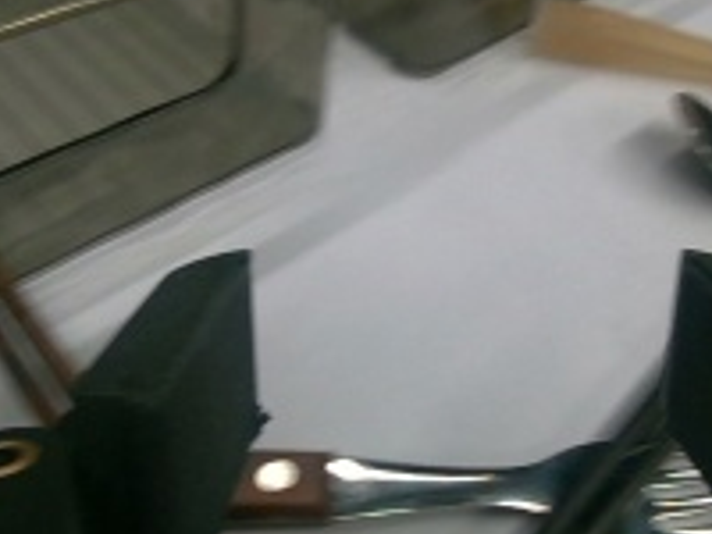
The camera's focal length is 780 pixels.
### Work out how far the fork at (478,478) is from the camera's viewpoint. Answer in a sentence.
It's roughly 15.5 cm from the lens.

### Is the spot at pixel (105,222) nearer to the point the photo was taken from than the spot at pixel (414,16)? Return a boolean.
true

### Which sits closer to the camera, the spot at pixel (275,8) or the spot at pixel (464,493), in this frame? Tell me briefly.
the spot at pixel (464,493)

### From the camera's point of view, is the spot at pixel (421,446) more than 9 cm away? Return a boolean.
true

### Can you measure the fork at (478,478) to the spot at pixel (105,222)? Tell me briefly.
10.3 cm

